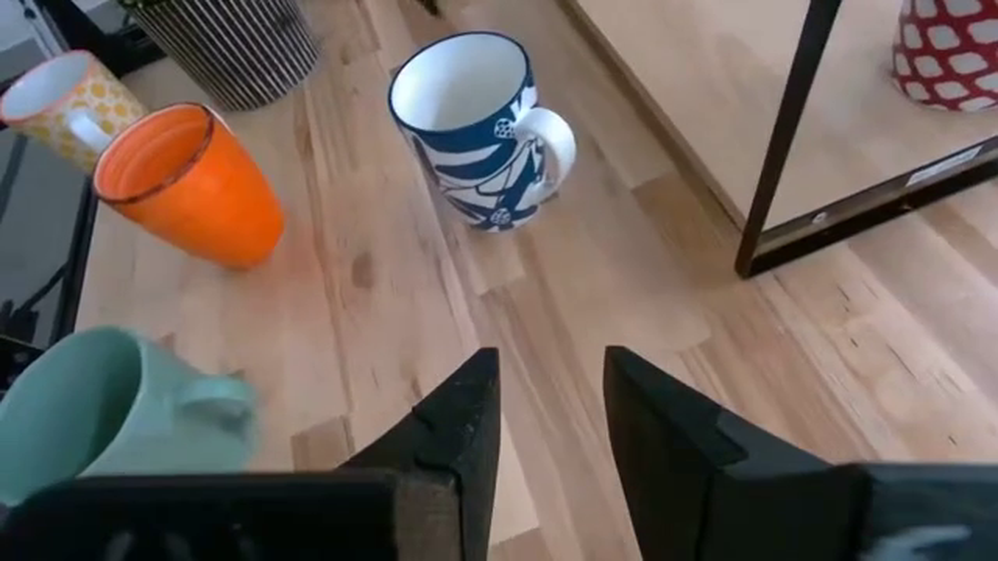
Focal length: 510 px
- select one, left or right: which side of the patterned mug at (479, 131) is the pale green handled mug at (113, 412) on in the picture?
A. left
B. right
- A.
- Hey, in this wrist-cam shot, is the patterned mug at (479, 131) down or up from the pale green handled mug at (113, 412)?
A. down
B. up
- B.
